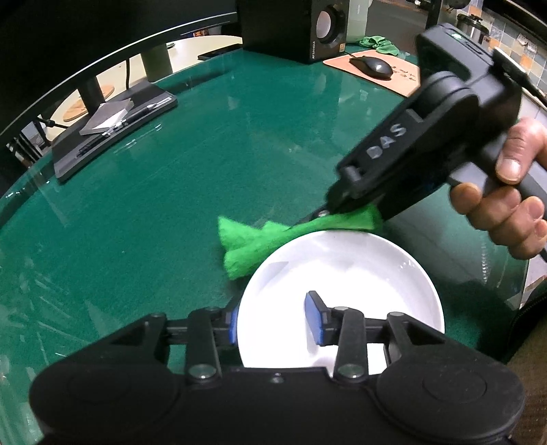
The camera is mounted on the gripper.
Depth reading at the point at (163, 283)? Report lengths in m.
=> about 0.182 m
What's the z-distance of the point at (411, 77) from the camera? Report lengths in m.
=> about 0.398 m
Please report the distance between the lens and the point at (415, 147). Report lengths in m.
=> about 0.100 m
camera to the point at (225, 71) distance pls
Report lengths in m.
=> about 0.401 m
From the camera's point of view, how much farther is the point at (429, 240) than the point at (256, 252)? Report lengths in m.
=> about 0.042 m
